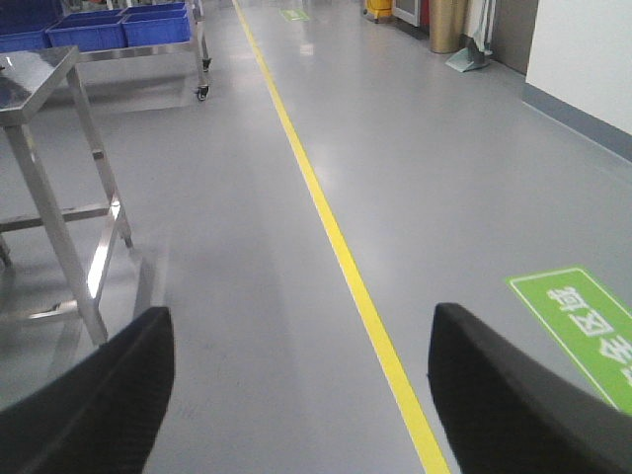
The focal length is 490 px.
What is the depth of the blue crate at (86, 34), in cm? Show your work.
Physical span ≈ 48.9 cm
Endpoints: (50, 38), (123, 31)
Span in the image = √((123 − 50)² + (38 − 31)²) = 73 px
Depth = focal length × physical span / span in the image = 490 × 48.9 / 73 = 328.2 cm
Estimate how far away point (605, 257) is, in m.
1.620
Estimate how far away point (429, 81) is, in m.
3.645
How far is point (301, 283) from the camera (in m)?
1.686
